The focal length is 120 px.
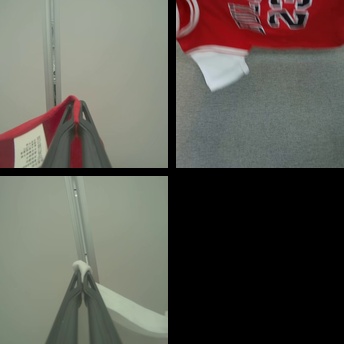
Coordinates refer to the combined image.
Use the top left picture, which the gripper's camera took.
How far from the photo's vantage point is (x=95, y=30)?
48.5cm

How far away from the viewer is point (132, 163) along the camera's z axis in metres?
0.457

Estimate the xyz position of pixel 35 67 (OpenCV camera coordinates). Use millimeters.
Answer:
(-233, -78, 572)

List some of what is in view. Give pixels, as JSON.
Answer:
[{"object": "small white label", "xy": [30, 148]}]

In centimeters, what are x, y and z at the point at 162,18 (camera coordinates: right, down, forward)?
(24.9, -20.8, 41.7)

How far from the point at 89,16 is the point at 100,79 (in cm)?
24.4

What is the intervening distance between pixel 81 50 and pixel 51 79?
181 millimetres

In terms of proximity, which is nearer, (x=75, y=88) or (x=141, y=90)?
(x=141, y=90)

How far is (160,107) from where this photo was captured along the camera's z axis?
1.401 ft

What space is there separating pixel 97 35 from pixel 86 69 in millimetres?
133

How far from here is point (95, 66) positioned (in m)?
0.492

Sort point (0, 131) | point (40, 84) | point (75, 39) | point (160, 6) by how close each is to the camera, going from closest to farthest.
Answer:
1. point (160, 6)
2. point (75, 39)
3. point (40, 84)
4. point (0, 131)

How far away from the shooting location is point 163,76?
1.388ft

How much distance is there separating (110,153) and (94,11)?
556mm

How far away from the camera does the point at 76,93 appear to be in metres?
0.521

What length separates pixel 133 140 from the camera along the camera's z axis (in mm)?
454

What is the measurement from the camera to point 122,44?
459 mm
